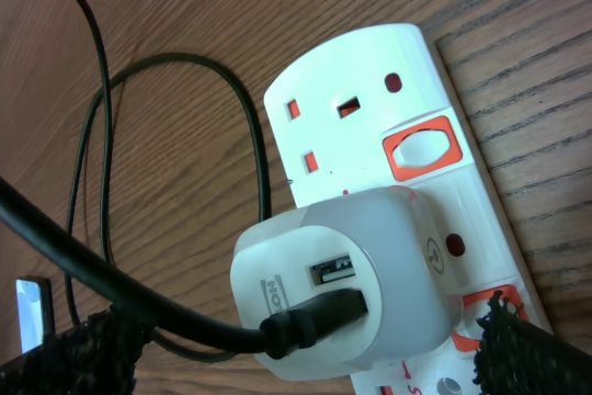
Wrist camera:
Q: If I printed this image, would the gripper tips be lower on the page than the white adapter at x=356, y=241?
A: Yes.
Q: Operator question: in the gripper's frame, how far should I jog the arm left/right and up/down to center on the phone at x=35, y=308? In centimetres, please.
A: 28.3 cm to the left and 18.1 cm down.
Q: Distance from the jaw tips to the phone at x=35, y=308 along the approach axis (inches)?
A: 8.0 in.
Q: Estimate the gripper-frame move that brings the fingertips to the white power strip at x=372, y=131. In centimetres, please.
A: 1.9 cm to the right, 4.1 cm up and 4.6 cm forward.
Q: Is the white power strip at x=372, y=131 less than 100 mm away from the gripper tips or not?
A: yes
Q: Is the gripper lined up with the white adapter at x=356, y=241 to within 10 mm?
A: no
